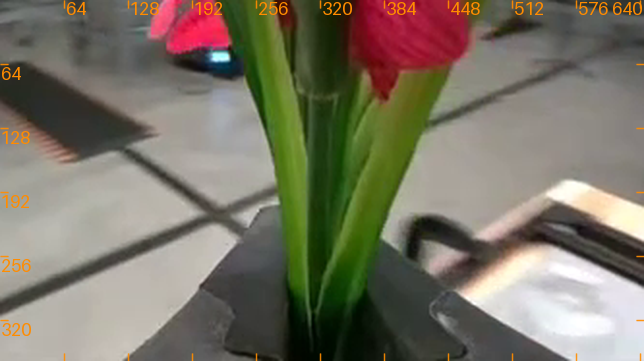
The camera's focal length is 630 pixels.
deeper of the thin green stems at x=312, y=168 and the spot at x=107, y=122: the spot at x=107, y=122
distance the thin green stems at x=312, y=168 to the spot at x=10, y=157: 10 ft
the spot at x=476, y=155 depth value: 10 ft
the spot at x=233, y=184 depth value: 9 ft
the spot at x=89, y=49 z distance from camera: 13 ft
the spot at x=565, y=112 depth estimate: 12 ft
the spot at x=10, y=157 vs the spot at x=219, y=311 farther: the spot at x=10, y=157
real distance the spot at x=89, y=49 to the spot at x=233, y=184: 6 ft
